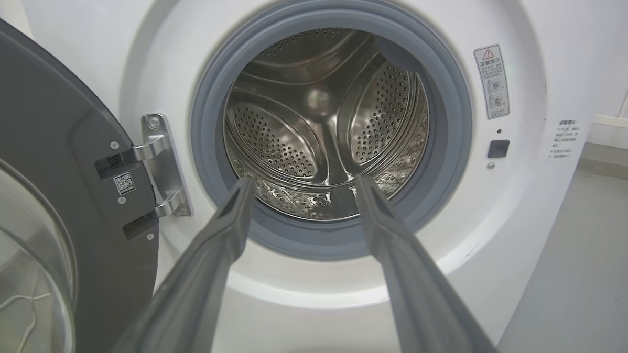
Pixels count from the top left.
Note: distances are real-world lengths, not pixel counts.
The segment joining point (499, 276) and point (373, 146) has a length of 436 mm.
As far as I can tell, point (198, 12) is 253 mm from the camera.
Straight-line distance, point (323, 108) to point (490, 209): 455 mm.
From where the picture was taken, point (440, 32) is about 265 mm away.
The z-distance from the camera to point (499, 276) is 399 mm.
Measured point to point, point (198, 12) and point (68, 257) are 268 mm apart.
